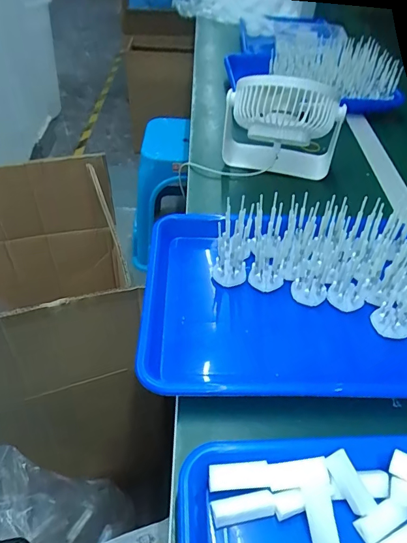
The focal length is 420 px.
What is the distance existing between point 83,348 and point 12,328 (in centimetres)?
10.6

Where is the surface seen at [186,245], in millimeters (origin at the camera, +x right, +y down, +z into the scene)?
(-22, -34, 541)

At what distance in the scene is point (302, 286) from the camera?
0.457 meters

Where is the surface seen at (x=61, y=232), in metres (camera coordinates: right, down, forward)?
(-0.295, -0.082, 0.867)

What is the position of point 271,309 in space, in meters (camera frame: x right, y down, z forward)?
(0.074, 0.041, 0.457)

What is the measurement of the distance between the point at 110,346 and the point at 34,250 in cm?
38.1

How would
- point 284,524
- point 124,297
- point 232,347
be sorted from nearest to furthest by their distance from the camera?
1. point 284,524
2. point 232,347
3. point 124,297

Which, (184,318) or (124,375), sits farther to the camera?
(124,375)

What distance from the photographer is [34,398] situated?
60.8cm

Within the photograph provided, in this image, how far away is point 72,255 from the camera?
906 millimetres

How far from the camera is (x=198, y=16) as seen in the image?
1.217 meters

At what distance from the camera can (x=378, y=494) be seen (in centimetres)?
32.2

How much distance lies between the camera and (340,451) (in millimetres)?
321

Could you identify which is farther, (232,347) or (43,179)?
(43,179)

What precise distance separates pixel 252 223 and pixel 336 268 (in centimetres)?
11.0

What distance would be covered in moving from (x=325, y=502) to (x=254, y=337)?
0.167 m

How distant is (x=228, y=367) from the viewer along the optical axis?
0.415m

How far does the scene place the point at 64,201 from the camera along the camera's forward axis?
836mm

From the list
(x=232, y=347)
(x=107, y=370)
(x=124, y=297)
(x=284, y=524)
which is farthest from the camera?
(x=107, y=370)

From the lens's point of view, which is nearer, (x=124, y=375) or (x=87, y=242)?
(x=124, y=375)

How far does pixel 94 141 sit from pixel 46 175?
1330 mm

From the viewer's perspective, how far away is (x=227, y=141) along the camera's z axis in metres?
0.687

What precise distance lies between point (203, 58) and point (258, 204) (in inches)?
34.31
